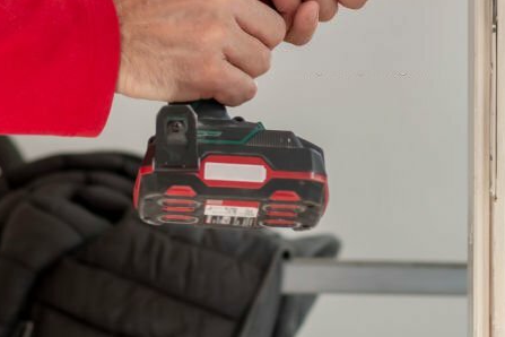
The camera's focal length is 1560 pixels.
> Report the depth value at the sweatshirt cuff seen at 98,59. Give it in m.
0.920 meters
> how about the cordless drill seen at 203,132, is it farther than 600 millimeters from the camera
Yes
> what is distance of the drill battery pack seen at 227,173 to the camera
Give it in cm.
96.6 centimeters
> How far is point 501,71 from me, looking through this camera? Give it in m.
1.004 meters
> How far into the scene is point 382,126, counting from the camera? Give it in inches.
51.6 inches
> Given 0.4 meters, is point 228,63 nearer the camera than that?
No
